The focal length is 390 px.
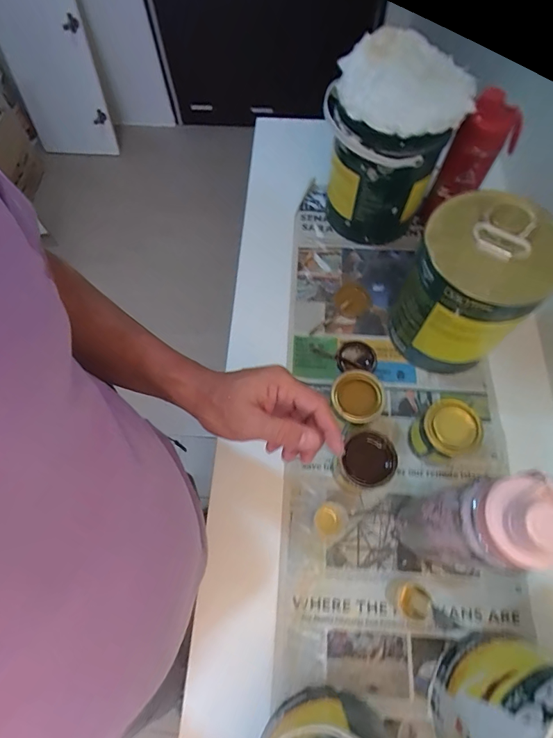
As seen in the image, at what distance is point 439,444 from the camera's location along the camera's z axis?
49.2 centimetres

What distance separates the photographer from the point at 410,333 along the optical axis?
0.56 metres

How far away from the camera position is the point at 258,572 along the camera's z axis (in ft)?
1.68

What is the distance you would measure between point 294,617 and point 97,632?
28.4 centimetres

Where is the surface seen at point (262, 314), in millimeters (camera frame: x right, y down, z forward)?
(-43, -166, 1204)

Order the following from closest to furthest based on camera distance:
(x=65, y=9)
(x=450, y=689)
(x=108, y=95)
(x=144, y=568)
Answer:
1. (x=144, y=568)
2. (x=450, y=689)
3. (x=65, y=9)
4. (x=108, y=95)

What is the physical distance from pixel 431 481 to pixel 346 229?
0.42 meters

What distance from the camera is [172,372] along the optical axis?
367mm

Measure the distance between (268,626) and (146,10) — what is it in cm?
176.9

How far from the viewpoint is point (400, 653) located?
468mm

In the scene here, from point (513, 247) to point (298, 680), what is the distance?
0.55 m

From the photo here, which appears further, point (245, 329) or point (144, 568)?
point (245, 329)

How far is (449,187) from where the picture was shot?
59.5cm

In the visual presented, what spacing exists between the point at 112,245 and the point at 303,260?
1.51 m

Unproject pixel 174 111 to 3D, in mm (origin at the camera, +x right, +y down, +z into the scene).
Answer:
(-413, -1044, 1602)

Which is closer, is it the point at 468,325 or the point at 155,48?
the point at 468,325

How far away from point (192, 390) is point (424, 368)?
0.39 meters

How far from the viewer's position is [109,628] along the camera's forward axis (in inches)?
11.21

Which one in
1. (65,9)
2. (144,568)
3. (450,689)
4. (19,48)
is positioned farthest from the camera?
(19,48)

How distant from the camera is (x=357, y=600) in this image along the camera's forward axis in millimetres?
491

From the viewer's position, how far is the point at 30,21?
132.3 centimetres

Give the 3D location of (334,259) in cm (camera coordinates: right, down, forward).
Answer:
(10.0, -18.9, 68.2)

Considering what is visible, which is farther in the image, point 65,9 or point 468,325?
point 65,9
